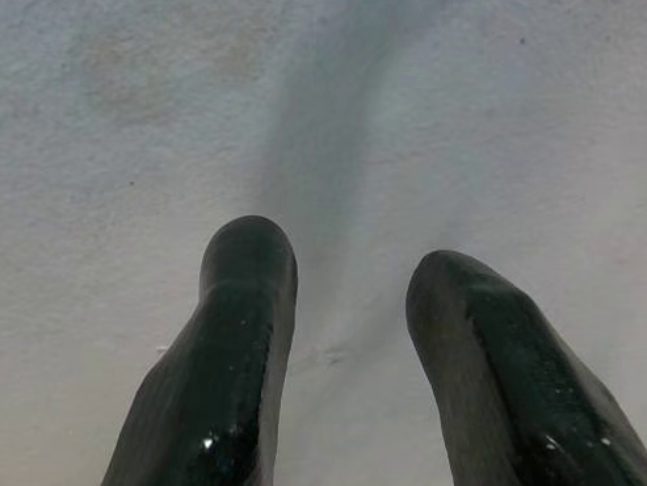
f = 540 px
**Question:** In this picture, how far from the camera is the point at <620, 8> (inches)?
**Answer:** It's roughly 9.4 inches from the lens.

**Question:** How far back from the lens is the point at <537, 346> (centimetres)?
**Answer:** Roughly 6.7 centimetres from the viewpoint.

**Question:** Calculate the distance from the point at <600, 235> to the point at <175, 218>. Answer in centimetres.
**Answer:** They're about 24.1 centimetres apart.

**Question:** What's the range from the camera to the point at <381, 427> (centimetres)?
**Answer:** Roughly 34.4 centimetres.

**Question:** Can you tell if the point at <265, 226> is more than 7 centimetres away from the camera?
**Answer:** yes

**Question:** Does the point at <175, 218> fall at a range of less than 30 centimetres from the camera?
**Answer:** yes

